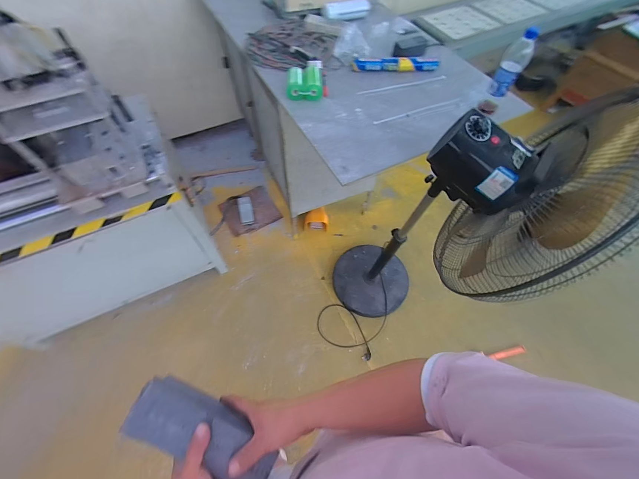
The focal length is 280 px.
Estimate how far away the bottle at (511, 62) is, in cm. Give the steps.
Edges: (538, 27), (490, 94)
Actual size ≈ 23.3 cm
Size in the image = √((538 − 490)² + (94 − 27)²) = 82 px
Distance = focal length × actual size / size in the image = 280 × 23.3 / 82 = 79.6 cm
